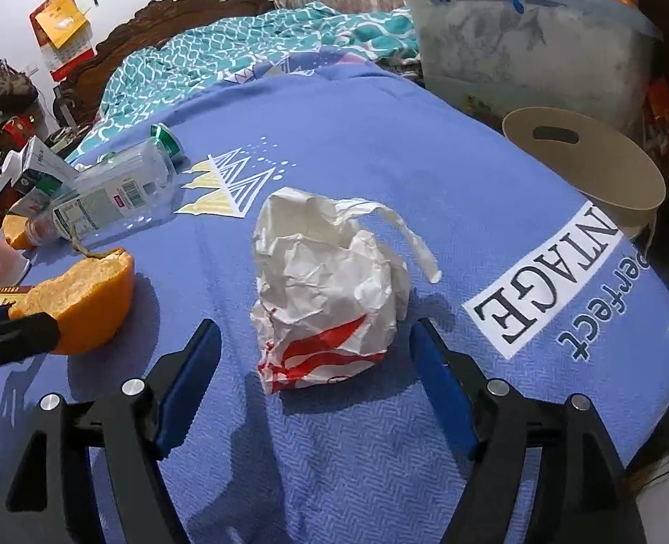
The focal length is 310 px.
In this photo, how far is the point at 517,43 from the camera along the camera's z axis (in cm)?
29.4

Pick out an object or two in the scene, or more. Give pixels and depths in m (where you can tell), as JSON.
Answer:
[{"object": "teal blanket", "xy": [264, 38], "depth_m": 1.265}, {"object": "tan paper bin", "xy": [589, 176]}, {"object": "lidded plastic storage box", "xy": [518, 44], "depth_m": 0.294}]

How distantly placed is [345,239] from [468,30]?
48.1cm

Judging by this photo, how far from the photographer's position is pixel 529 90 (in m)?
0.33

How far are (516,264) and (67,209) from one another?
1.160 feet

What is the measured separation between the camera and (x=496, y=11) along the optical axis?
0.923ft

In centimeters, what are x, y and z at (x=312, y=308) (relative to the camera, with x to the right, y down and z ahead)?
(-0.7, 1.1, 9.7)

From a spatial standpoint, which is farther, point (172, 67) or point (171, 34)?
point (171, 34)

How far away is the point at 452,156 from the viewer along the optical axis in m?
0.22

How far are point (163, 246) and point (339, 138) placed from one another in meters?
0.18

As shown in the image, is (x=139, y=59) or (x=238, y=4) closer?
(x=139, y=59)

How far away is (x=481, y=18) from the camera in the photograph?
312mm

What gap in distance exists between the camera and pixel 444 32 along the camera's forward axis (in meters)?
0.39

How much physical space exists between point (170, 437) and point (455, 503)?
0.10m

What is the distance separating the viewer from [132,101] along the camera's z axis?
1.02 m

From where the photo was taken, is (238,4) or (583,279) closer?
(583,279)

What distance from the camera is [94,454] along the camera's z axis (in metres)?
0.11

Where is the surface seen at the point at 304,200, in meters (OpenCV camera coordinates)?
(-0.010, -0.025, 0.107)
